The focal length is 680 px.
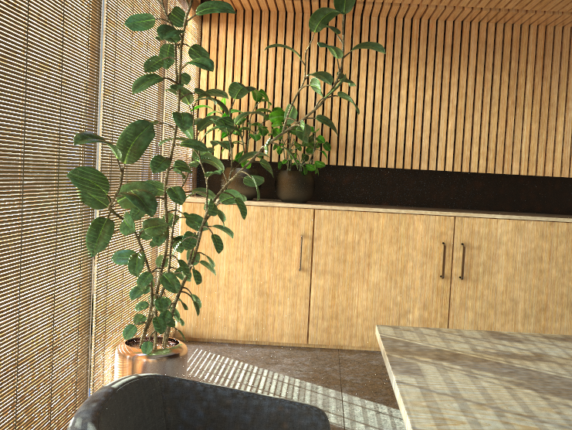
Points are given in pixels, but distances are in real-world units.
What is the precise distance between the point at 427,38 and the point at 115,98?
12.0 feet

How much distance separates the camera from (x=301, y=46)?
22.1 feet

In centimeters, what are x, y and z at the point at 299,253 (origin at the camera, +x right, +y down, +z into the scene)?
(12, 33, 593)

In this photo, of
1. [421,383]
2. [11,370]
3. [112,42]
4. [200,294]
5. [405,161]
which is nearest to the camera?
[421,383]

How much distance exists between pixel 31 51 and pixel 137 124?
633mm

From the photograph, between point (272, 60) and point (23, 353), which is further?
point (272, 60)

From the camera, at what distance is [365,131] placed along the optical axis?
654 cm

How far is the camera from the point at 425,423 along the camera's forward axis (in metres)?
1.67

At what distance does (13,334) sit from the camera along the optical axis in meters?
2.91

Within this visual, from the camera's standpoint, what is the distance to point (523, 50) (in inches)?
253

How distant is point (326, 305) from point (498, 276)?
5.03 ft

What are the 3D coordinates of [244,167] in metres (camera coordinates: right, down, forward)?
(-0.25, -0.28, 4.10)

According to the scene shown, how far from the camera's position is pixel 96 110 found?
3780 mm

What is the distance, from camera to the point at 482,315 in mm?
5971

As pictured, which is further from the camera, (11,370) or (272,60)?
(272,60)

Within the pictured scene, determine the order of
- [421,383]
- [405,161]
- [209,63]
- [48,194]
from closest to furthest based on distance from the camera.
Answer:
1. [421,383]
2. [48,194]
3. [209,63]
4. [405,161]

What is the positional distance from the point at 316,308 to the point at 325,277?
0.96 ft

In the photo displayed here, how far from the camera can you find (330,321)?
6052mm

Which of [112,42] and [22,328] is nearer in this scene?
[22,328]

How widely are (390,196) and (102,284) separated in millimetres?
3495

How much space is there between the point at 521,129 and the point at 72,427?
5744 millimetres

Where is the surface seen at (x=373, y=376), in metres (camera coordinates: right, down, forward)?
(0.68, 1.25, 5.29)

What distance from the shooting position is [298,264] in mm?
6042
